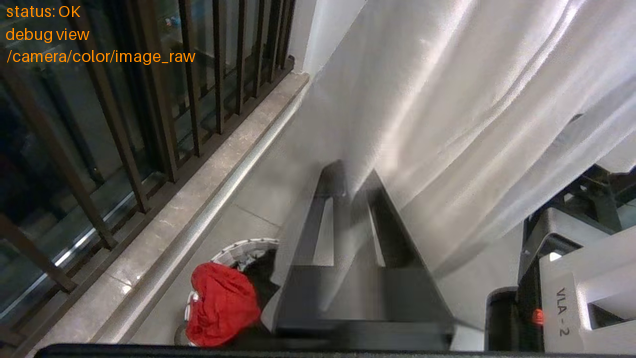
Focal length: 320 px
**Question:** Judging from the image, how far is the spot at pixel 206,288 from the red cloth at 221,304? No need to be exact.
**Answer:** 0.05 m

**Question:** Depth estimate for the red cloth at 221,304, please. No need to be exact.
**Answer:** 0.78 m

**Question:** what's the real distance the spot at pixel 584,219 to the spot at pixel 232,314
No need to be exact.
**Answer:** 0.74 m

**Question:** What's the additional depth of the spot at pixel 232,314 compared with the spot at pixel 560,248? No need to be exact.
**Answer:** 0.30 m

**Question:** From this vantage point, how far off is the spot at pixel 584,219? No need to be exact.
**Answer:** 0.52 m

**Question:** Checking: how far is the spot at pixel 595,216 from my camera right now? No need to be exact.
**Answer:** 0.55 m

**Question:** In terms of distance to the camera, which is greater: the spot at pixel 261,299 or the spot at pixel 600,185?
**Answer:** The spot at pixel 261,299

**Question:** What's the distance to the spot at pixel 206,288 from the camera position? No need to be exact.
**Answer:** 0.79 m

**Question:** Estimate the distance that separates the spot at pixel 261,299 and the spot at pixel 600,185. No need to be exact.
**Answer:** 0.77 m

